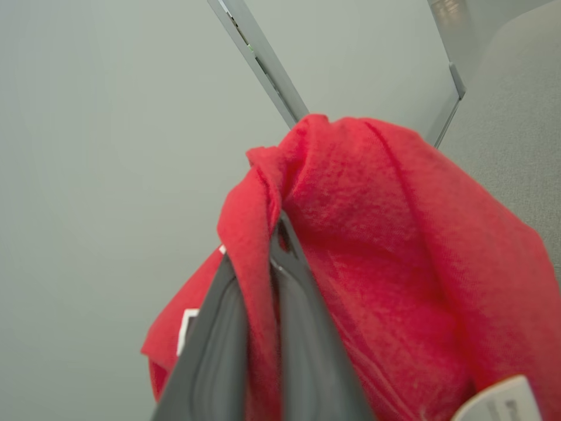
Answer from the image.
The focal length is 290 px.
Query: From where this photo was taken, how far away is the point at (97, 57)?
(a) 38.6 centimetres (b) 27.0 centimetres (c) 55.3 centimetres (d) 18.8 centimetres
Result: (a) 38.6 centimetres
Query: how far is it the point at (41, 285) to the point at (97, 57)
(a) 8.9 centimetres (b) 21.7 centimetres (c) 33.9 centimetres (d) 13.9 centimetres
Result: (c) 33.9 centimetres
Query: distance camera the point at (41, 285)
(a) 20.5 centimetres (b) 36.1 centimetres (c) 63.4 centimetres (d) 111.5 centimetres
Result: (b) 36.1 centimetres
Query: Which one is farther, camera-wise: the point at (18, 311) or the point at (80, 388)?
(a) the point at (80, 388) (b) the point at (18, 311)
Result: (a) the point at (80, 388)
